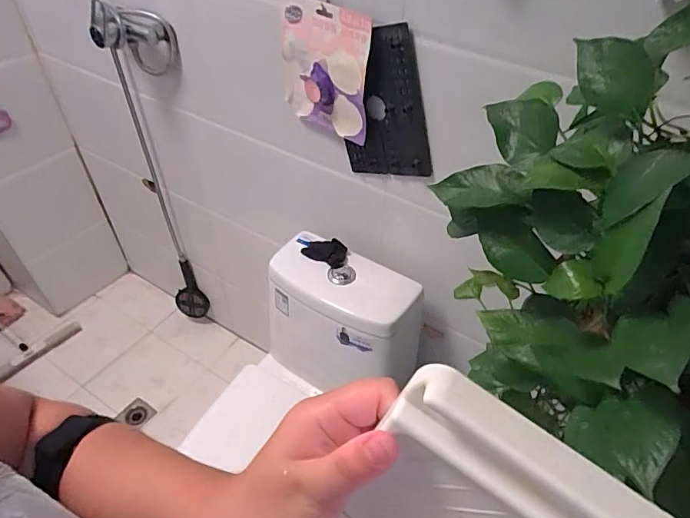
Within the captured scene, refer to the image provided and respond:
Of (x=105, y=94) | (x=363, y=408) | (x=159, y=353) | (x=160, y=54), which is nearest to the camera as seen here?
(x=363, y=408)

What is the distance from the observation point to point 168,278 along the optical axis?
1957 mm

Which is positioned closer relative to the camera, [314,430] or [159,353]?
[314,430]

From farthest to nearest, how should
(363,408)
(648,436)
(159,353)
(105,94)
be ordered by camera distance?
(159,353) > (105,94) > (648,436) > (363,408)

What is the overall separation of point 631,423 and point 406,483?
200 mm

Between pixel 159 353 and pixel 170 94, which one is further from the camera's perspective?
pixel 159 353

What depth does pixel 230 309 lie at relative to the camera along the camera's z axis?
72.00 inches

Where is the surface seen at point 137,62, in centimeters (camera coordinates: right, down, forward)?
(-51.1, -47.5, 123.0)

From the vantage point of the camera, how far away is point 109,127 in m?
1.561

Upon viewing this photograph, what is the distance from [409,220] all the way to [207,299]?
1.089 m

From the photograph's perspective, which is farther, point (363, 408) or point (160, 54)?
point (160, 54)

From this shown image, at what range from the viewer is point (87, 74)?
147.0 centimetres

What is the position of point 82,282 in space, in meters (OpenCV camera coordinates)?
(-1.103, 0.107, 2.014)

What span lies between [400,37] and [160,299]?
161.8 centimetres

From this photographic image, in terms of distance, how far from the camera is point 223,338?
1881 mm

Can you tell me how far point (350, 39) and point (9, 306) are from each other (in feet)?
6.320

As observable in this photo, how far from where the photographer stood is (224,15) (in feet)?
3.427

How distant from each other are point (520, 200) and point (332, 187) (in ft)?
2.326

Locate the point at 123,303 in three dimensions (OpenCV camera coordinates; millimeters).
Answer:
(-952, 201, 2045)

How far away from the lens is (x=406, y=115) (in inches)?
35.15

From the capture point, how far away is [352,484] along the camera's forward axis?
21.4 centimetres

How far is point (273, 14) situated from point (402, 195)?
41.6cm

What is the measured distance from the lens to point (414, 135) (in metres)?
0.912
